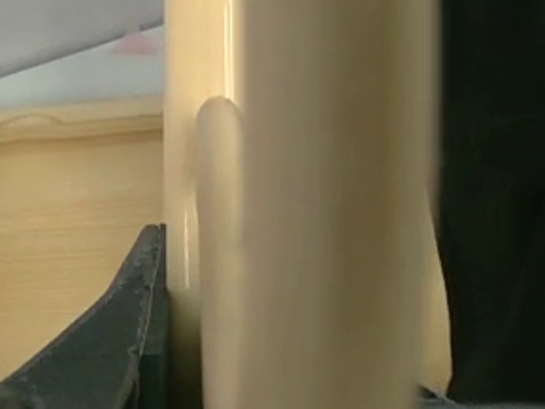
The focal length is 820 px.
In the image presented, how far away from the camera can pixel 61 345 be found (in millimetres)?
91

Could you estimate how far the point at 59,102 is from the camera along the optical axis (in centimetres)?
62.8

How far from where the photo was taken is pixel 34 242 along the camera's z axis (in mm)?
588

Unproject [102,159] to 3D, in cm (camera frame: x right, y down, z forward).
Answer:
(-12.8, -3.4, 60.3)

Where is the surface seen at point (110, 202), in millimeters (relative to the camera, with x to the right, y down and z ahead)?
(-120, -2, 595)

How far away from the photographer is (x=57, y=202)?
1.954 ft

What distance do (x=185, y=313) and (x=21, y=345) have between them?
0.498 meters

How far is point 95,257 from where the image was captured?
584 millimetres

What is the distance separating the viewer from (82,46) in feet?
2.095

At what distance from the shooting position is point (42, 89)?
62.9cm

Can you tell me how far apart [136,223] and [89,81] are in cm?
12.6

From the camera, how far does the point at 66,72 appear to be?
633mm

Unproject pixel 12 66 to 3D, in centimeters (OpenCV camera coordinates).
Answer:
(-20.8, -11.0, 63.3)

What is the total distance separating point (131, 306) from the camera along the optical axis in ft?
0.337
